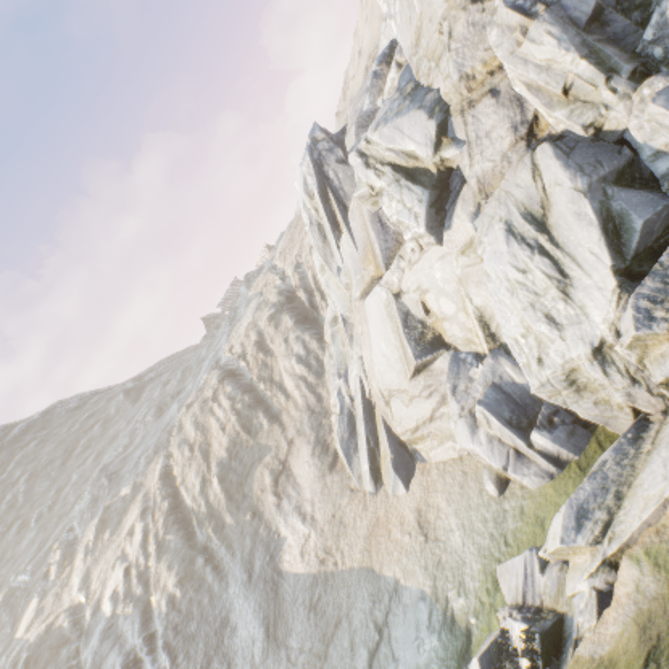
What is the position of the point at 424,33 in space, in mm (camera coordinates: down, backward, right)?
(-9877, -15834, 2964)

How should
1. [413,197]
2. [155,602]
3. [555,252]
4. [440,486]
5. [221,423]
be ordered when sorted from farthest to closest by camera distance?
[221,423], [155,602], [440,486], [413,197], [555,252]

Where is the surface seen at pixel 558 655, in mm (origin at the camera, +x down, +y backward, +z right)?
(6504, -10932, 4628)

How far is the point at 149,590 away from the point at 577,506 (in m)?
31.2

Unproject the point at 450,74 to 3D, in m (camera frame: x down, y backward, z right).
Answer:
(-7.85, -14.68, 3.52)

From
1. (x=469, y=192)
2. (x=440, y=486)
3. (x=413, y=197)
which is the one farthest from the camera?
(x=440, y=486)

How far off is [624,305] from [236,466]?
28995 millimetres

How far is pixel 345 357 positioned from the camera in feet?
89.2

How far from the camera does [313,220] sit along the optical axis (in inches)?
1041

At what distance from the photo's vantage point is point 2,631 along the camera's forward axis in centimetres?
5435

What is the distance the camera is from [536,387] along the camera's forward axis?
40.5 ft

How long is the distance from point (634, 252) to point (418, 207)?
26.5 feet

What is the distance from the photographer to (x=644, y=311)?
8554mm

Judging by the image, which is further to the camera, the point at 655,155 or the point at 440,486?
the point at 440,486

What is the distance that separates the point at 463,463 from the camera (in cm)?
1792

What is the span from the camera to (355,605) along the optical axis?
801 inches

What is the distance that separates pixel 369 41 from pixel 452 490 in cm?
4381

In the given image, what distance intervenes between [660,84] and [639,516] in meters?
8.34

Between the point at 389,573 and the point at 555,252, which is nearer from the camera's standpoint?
the point at 555,252

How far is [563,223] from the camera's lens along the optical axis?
11324 millimetres

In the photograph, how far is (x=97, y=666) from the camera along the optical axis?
33.2 m

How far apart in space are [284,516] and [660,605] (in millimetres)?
21988

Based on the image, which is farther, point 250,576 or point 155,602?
point 155,602
